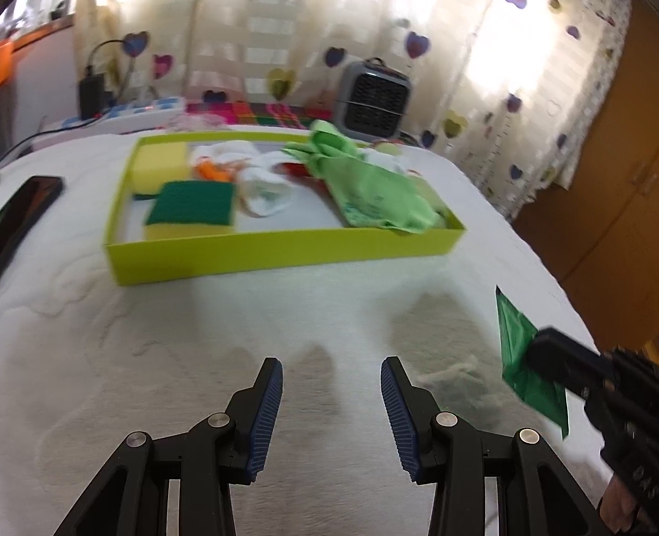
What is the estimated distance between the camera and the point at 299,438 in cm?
12.3

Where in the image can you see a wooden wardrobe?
[632, 184]

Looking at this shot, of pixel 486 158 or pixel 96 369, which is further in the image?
pixel 486 158

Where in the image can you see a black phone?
[10, 236]

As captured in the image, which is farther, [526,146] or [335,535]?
[526,146]

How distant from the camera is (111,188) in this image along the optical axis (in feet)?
0.631

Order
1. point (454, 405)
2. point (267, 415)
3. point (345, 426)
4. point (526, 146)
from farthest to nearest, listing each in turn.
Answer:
point (526, 146)
point (454, 405)
point (345, 426)
point (267, 415)

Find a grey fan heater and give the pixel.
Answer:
[372, 101]

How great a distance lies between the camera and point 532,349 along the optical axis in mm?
106

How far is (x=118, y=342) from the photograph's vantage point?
0.403 feet

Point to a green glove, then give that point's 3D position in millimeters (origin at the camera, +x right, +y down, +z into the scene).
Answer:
(372, 184), at (32, -63, 205)

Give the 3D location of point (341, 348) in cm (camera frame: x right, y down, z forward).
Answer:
(0.7, 4.8, 16.5)

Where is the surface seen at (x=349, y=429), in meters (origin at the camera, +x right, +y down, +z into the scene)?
(0.010, 0.084, 0.132)

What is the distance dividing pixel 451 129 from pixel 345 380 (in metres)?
0.701

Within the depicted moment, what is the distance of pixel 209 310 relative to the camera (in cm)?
15.4

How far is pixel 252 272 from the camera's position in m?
0.180

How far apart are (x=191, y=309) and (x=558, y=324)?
0.374 meters

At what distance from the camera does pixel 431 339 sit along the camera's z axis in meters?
0.189

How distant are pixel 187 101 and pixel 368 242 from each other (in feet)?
1.429

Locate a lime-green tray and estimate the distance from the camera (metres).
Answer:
(284,250), 0.175 metres

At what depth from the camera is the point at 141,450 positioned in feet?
0.178

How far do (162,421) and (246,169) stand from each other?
0.174m
